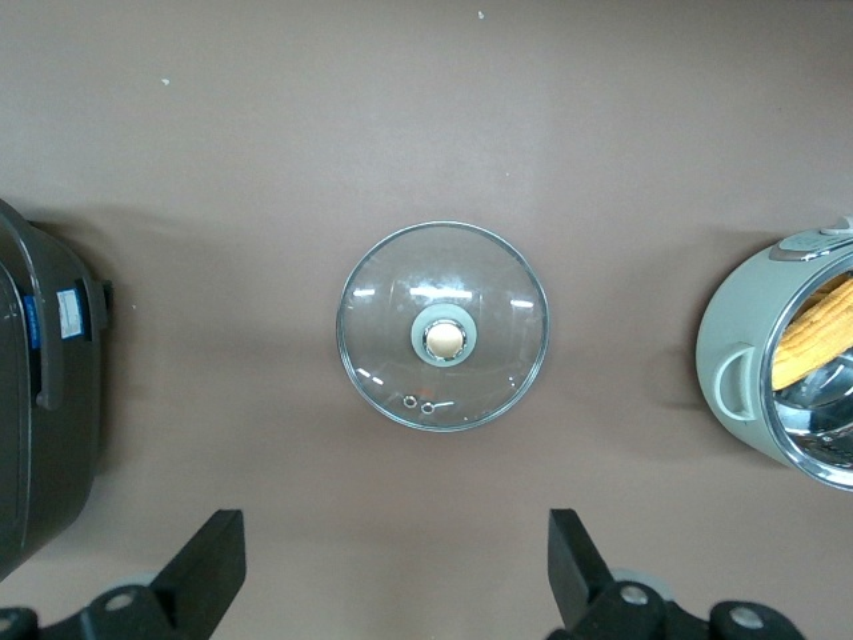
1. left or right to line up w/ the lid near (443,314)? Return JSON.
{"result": "right"}
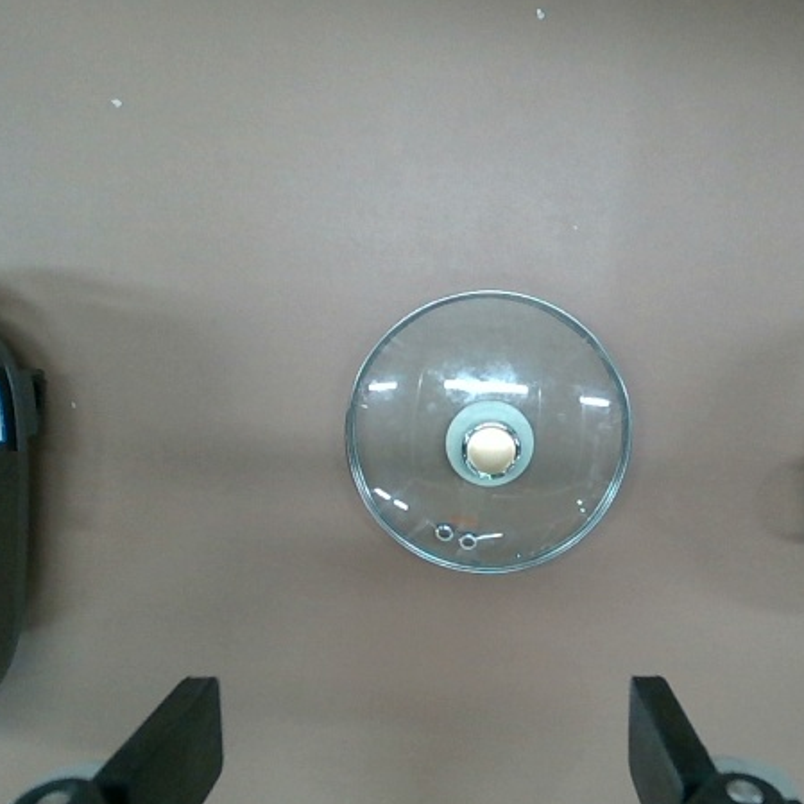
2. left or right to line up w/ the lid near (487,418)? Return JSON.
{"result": "right"}
